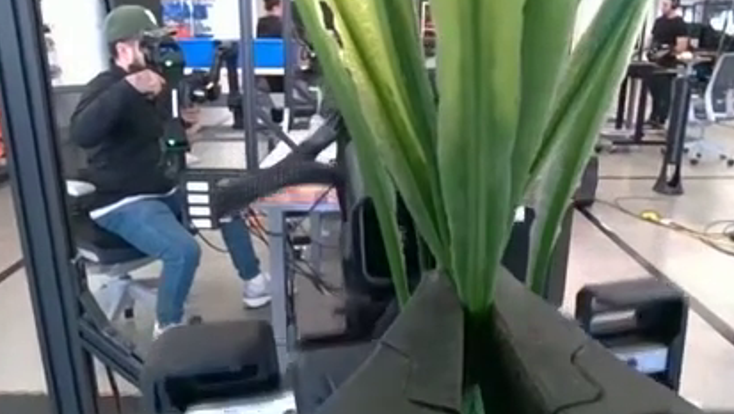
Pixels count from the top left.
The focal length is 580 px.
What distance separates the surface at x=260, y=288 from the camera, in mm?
2501 mm, roughly.

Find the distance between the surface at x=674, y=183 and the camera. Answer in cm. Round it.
That's 442 cm.

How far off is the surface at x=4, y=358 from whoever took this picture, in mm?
Roughly 2388 mm from the viewpoint.

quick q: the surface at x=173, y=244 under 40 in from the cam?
no

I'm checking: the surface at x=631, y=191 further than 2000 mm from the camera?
yes

